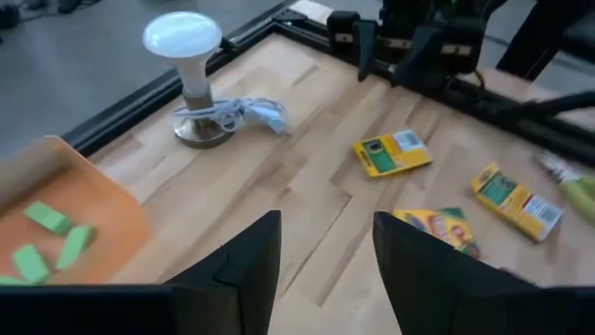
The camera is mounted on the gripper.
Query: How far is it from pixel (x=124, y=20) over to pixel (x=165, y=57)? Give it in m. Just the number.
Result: 2.550
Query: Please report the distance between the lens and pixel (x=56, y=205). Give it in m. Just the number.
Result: 0.406
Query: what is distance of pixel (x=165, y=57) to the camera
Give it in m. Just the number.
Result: 0.354
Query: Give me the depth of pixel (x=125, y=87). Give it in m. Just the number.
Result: 1.886
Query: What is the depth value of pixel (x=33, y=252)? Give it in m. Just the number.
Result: 0.353
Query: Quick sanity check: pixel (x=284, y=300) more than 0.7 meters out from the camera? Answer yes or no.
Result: no
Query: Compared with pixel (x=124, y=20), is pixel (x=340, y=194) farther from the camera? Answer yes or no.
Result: no
